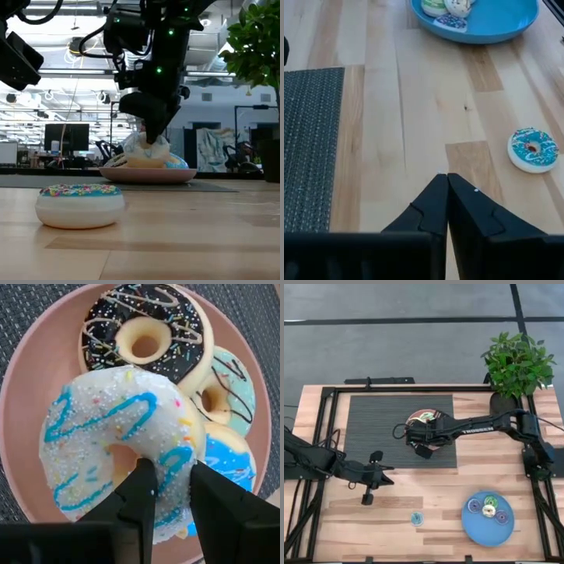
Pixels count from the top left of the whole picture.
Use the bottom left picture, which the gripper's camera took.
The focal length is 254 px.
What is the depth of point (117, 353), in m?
0.139
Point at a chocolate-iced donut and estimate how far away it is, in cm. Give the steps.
Position in the image: (145, 330)
Endpoints: (85, 319), (212, 347)
Size in pixels = √((212 - 85)² + (347 - 319)²) = 130 px
True size ≈ 7.4 cm
Depth = focal length × true size / size in pixels = 254 × 7.4 / 130 = 14.5 cm
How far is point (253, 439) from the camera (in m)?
0.203
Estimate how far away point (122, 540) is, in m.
0.039
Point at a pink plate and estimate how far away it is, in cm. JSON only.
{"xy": [25, 385], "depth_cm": 14.2}
